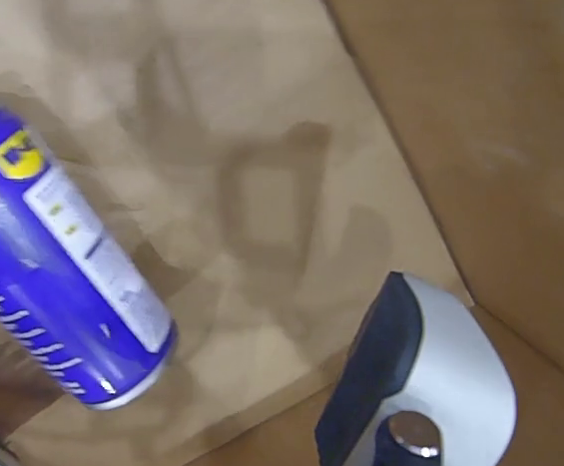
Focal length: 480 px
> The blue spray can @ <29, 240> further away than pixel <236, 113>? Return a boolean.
False
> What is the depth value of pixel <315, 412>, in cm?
21.4 centimetres.
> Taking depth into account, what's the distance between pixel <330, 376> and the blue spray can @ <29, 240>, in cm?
14.7 centimetres.
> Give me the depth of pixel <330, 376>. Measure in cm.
22.0 centimetres.
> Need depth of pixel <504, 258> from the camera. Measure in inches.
6.5 inches.
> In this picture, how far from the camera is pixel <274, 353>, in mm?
207 millimetres.
